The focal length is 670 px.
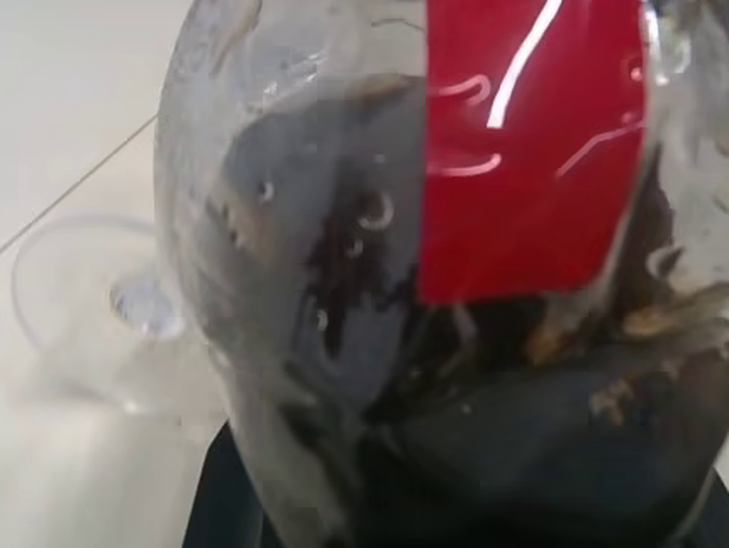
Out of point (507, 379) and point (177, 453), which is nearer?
point (507, 379)

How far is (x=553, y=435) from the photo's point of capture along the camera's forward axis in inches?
2.68

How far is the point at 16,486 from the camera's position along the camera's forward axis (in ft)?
0.551

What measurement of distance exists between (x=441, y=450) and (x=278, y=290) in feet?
0.125

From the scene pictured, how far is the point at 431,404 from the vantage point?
69 millimetres

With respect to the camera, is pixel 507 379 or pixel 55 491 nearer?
pixel 507 379

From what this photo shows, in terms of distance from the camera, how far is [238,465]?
0.071m

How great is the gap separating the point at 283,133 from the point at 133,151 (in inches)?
8.67

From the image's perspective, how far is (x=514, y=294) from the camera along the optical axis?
0.274 ft

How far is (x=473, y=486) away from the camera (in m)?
0.065

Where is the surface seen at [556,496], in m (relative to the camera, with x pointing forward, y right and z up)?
(0.065, 0.018, -0.021)

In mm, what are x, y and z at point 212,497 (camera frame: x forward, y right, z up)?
(69, -15, -23)

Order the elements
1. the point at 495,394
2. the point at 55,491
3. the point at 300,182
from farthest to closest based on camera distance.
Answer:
the point at 55,491 > the point at 300,182 > the point at 495,394

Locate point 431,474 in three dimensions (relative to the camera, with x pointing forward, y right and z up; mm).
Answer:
(65, 6, -19)

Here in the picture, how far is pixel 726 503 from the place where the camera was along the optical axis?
0.072m

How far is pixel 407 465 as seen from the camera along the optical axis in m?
0.065

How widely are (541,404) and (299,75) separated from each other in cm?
8.3

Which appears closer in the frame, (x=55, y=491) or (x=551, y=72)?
(x=551, y=72)

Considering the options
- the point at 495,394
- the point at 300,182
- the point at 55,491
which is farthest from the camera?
the point at 55,491

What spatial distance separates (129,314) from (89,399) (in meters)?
0.030

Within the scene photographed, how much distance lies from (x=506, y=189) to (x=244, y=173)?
0.053 meters

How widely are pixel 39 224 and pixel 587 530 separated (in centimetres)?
25.2

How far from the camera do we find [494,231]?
0.098 metres
